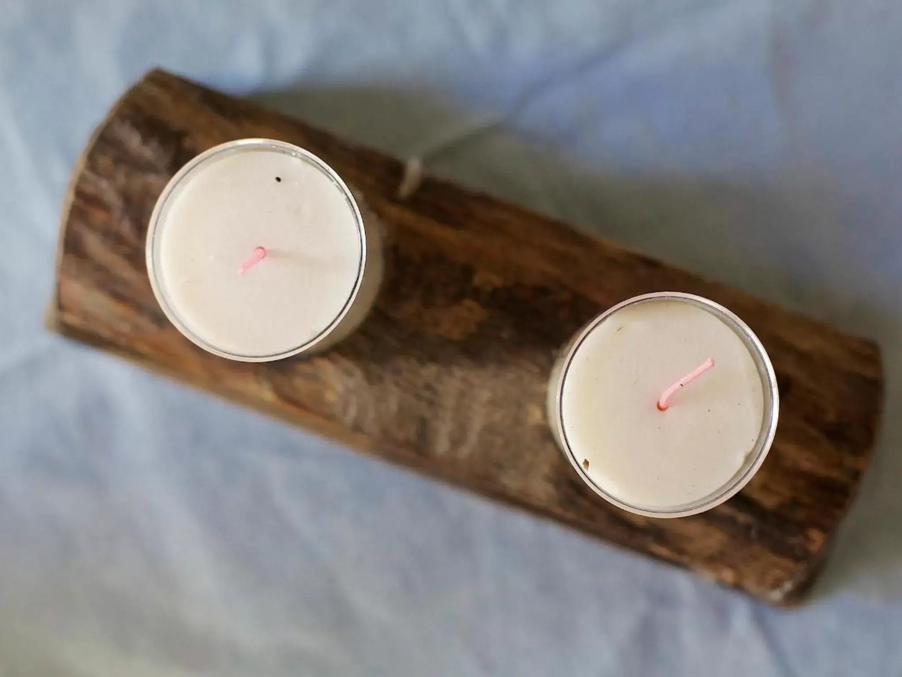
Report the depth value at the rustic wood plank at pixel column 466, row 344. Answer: 0.272 metres, roughly.
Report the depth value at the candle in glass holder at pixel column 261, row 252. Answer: 0.257 metres, roughly.
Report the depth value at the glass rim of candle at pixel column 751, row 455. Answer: 0.251 metres, roughly.
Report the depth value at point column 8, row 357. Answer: 0.312 metres, roughly.
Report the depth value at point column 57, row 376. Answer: 0.311 metres, roughly.
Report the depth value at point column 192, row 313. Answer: 0.258 metres, roughly.
